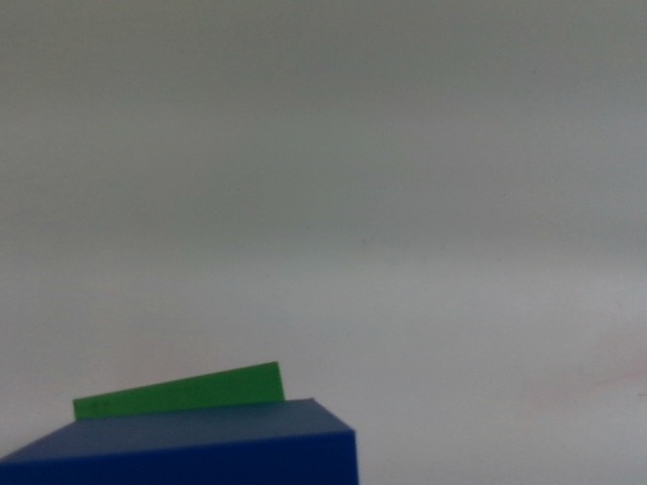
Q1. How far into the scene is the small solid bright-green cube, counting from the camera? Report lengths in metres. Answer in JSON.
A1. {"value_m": 0.225}

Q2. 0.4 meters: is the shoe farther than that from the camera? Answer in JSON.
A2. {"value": null}

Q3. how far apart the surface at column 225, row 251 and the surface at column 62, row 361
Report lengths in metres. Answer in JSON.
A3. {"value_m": 0.076}

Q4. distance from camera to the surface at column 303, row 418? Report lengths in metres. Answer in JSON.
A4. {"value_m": 0.181}

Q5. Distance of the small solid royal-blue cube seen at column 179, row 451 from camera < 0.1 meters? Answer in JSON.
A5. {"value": false}

